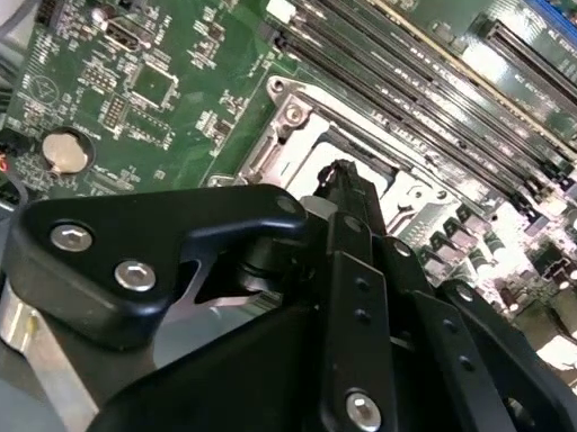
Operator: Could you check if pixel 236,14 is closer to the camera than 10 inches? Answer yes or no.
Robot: yes
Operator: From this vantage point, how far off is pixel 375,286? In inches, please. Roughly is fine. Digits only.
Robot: 4
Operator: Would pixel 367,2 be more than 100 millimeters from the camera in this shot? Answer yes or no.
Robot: yes
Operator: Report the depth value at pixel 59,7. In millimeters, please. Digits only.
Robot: 186
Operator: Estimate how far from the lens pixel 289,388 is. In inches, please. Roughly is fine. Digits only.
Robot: 3
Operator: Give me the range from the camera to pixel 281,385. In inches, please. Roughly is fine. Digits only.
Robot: 3
